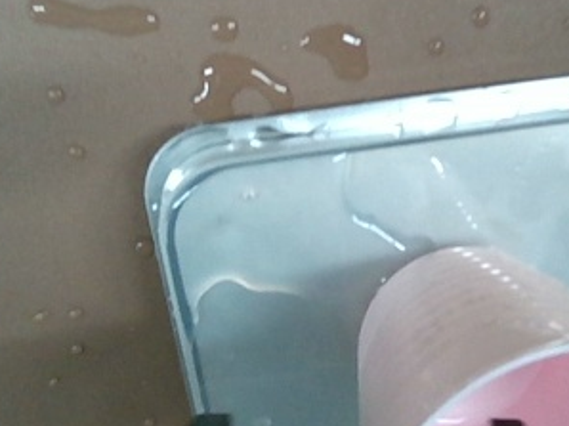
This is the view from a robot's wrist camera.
pink cup pixel: <552, 423>
